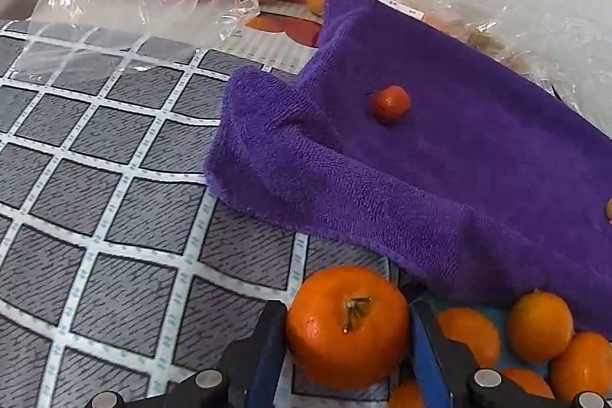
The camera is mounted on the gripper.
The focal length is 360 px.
1. will need to grip the large orange @ (347, 334), how wide is it
Tell me briefly.
Best guess: 3.8 centimeters.
2. Which of these two is further from the camera: the large orange @ (347, 334), the purple towel? Tell me briefly.
My answer is the purple towel.
3. Along the viewing direction, how far away is the small red fruit? Tell me briefly.
19.9 centimeters, roughly.
4. need distance the small red fruit @ (393, 102) to the large orange @ (347, 334)
Tell me briefly.
roughly 14.3 centimeters
